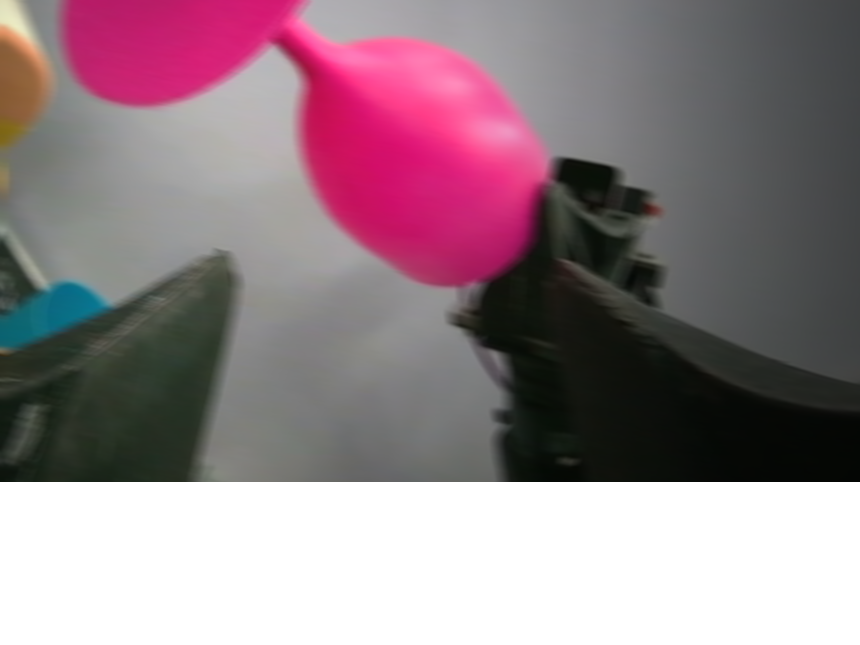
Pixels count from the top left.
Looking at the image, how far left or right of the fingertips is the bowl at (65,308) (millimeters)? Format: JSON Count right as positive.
{"right_mm": -264}

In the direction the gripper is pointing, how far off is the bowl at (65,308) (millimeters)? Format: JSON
{"result_mm": 159}

